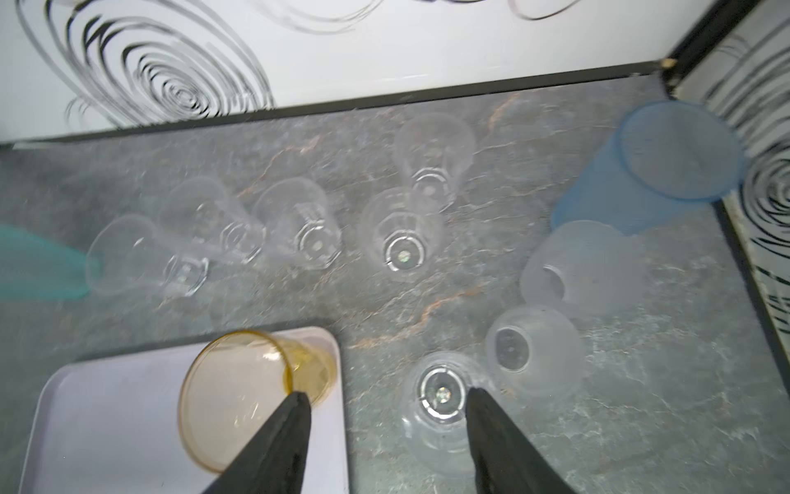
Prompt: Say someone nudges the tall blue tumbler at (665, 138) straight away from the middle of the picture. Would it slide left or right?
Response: right

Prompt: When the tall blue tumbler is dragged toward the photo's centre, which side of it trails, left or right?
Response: right

